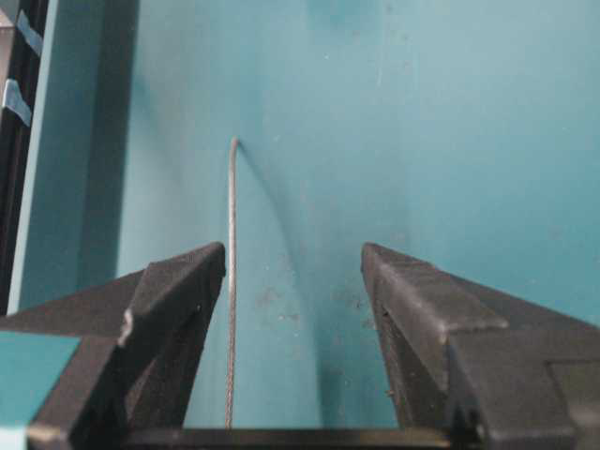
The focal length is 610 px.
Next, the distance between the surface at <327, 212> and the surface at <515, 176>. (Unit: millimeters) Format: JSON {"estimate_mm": 67}
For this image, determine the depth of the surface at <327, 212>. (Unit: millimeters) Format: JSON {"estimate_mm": 212}
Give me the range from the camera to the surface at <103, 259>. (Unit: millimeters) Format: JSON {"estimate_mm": 211}
